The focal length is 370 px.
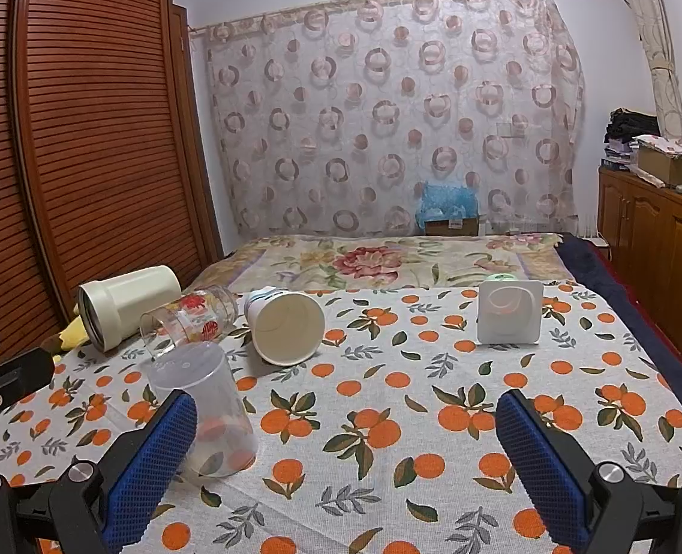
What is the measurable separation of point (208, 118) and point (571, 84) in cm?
231.7

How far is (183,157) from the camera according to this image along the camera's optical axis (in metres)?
1.344

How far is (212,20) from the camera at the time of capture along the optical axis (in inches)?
77.50

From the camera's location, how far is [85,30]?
29.83 inches

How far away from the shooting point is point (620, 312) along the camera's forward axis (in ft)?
2.621

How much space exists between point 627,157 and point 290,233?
2.166m

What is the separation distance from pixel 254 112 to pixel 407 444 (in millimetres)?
2353

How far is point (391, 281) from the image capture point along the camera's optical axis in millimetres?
1184

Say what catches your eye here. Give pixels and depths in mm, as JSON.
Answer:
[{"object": "cup", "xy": [207, 409], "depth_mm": 206}]

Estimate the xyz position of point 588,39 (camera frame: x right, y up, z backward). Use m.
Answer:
(1.477, 1.450, -1.500)

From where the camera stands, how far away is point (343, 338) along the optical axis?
38.0 centimetres

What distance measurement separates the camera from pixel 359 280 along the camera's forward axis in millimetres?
1222

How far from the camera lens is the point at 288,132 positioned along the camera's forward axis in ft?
7.183

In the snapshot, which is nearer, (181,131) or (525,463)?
(525,463)

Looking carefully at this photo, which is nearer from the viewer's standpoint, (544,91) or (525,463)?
(525,463)

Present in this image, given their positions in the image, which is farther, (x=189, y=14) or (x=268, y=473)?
(x=189, y=14)

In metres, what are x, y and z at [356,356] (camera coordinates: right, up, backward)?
(0.015, -0.076, -0.348)

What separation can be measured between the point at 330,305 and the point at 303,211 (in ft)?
6.509
